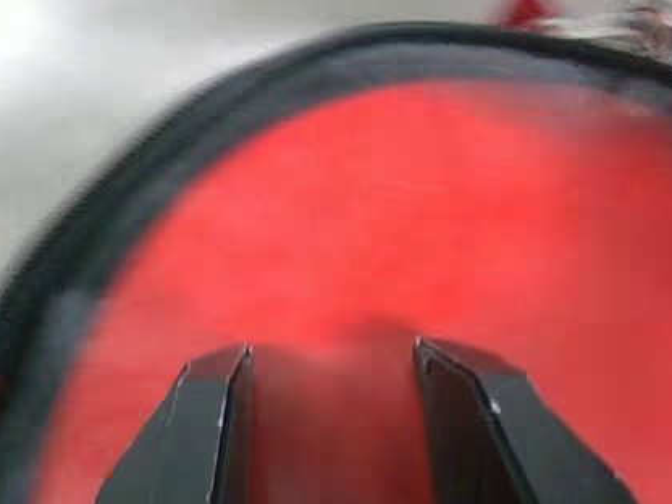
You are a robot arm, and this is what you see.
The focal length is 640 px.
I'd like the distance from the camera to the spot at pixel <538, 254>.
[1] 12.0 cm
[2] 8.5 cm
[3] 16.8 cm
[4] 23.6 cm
1

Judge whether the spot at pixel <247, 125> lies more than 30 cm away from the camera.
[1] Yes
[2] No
2

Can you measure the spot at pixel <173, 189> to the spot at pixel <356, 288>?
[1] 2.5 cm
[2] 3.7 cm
2

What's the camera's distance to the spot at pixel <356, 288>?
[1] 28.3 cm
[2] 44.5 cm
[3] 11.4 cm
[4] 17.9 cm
3

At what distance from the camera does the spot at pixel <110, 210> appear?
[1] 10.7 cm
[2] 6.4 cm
1

